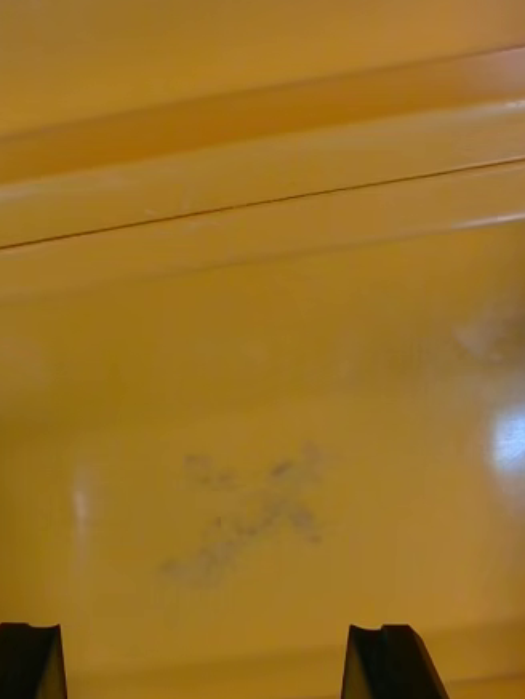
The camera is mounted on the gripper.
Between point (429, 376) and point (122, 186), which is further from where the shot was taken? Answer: Point (429, 376).
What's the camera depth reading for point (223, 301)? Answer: Approximately 0.232 metres.
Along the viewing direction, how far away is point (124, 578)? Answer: Approximately 0.289 metres.
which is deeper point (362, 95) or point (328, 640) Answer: Point (328, 640).
